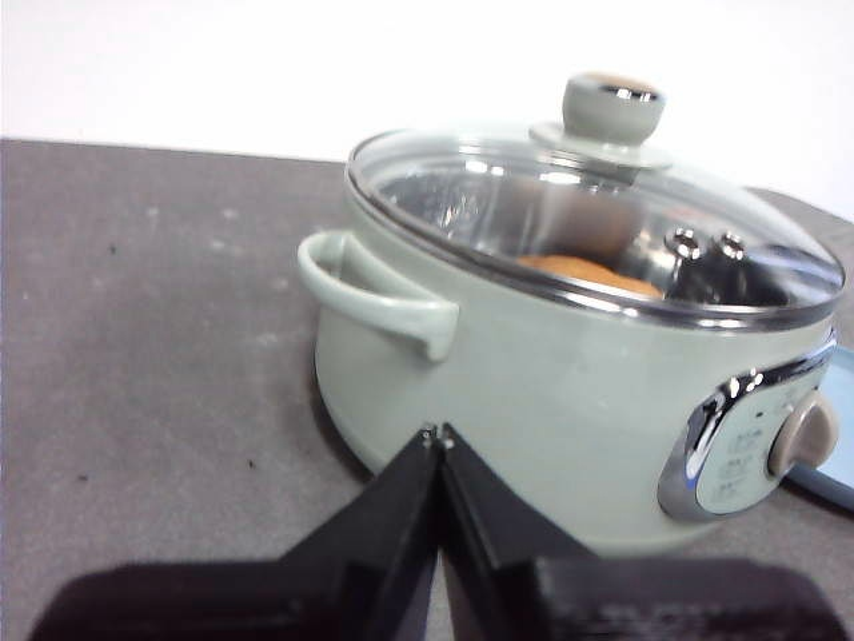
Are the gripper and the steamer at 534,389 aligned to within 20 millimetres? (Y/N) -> N.
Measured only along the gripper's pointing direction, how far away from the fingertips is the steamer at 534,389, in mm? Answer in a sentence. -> I'd say 84 millimetres.
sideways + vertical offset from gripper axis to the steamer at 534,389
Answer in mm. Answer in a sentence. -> Go 36 millimetres right and 29 millimetres down.
